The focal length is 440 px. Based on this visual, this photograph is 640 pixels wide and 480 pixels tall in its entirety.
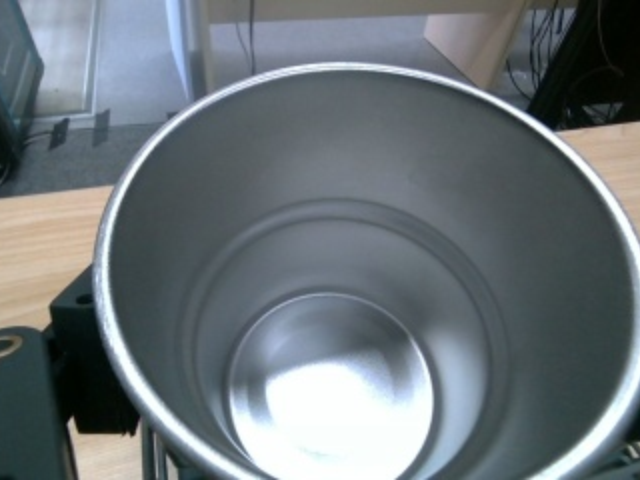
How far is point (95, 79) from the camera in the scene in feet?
5.353

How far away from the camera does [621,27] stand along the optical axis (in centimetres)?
114.0

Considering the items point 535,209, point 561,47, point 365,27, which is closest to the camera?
point 535,209

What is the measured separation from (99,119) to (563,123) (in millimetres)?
1522

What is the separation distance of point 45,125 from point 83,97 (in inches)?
7.69

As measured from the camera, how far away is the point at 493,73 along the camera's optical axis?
5.583 ft

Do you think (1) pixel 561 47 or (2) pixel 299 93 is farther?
(1) pixel 561 47

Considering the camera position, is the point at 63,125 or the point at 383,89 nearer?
the point at 383,89

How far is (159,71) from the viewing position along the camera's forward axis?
170.5cm

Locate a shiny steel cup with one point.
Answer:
(375, 291)

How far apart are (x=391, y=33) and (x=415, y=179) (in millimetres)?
2224

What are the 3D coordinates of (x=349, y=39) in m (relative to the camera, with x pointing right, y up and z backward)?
(0.130, 0.923, -1.996)

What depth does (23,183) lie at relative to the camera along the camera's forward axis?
1.229m

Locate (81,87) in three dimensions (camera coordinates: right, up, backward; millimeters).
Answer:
(-904, 579, -1589)

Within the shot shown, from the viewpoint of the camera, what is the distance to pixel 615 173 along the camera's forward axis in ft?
1.400

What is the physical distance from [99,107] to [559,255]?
1.734 m

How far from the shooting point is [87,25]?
1930 mm

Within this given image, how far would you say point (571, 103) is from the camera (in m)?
1.311
